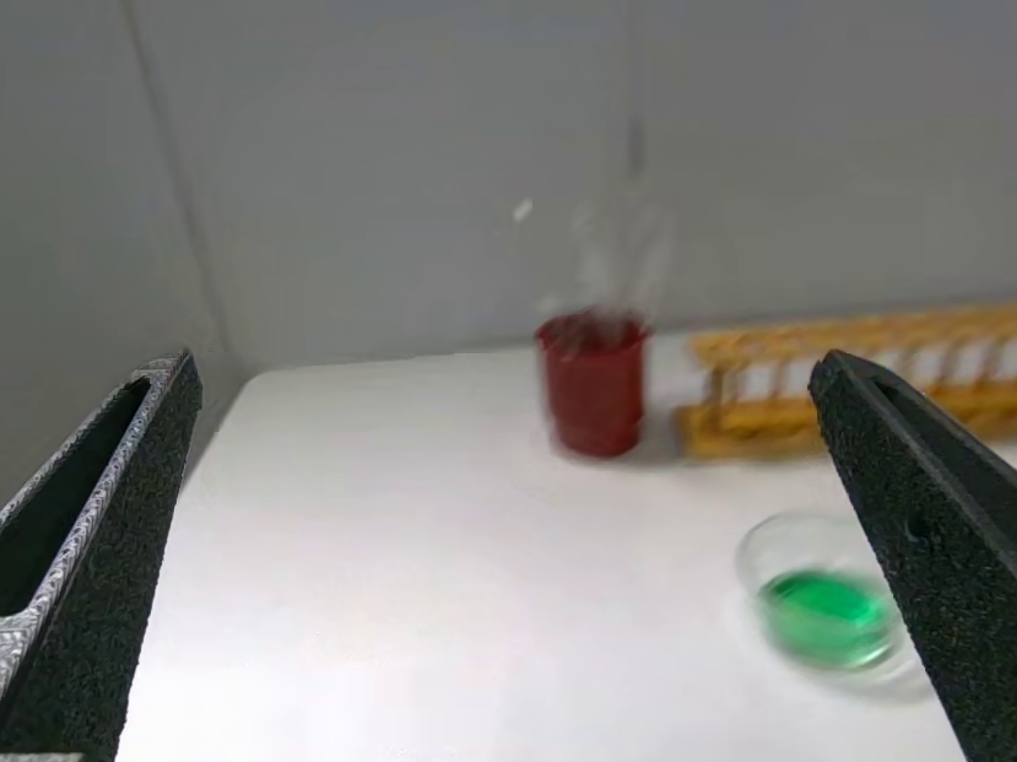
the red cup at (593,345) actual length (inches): 4.2
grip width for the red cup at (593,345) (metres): 0.069
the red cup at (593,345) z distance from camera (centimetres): 59.9
